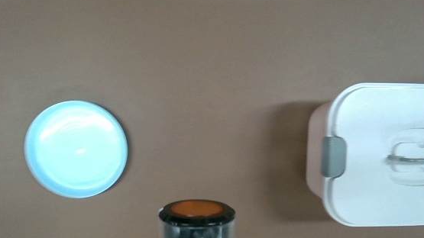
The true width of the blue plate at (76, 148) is 191 millimetres.
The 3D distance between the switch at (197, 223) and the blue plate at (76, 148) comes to 516 millimetres.
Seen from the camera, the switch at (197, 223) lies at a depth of 132 millimetres.
